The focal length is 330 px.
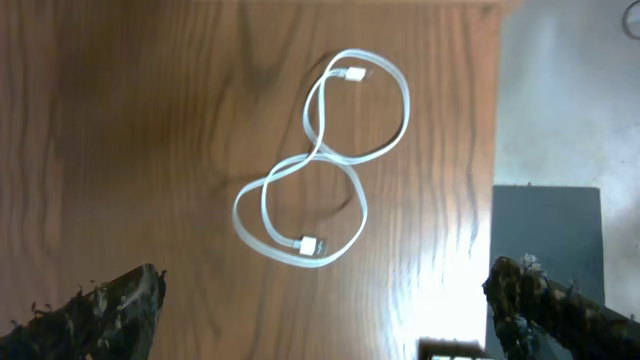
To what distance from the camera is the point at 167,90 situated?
34.2 cm

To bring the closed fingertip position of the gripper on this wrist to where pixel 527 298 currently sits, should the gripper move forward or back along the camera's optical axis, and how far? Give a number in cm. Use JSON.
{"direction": "back", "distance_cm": 1.8}

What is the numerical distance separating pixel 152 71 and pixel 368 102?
231 millimetres

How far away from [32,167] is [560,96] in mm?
1451

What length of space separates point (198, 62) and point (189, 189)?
13.4cm

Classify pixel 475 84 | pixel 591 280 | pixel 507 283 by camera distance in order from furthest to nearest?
pixel 591 280
pixel 475 84
pixel 507 283

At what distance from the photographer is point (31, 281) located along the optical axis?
0.346 meters

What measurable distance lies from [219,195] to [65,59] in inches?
8.87

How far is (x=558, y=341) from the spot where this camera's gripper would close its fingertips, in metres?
0.058

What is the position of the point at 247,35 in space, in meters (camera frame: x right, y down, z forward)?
(-0.073, -0.150, 0.338)

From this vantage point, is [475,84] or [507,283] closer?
[507,283]

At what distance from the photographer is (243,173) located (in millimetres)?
337

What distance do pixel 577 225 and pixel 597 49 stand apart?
631 mm

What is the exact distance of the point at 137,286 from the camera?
8.3 cm

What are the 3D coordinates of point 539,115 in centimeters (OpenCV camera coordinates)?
(79.4, -22.5, 114.8)

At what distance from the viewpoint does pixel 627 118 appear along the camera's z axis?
1144mm

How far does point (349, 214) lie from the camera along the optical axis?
33.2 cm

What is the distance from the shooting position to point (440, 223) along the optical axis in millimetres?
328

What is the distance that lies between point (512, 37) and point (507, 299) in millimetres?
1360

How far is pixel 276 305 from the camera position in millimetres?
333

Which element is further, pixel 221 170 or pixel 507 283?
pixel 221 170

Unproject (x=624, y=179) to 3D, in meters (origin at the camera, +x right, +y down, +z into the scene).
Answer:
(1.093, 0.004, 1.142)

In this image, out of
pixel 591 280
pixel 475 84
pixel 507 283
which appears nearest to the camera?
pixel 507 283

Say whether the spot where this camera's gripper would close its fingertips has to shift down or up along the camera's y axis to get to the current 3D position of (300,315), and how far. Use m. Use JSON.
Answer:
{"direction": "down", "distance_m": 0.106}

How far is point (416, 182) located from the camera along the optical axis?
0.329 metres

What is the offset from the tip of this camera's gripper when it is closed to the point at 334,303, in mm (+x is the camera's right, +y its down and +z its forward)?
(18, 93, 236)
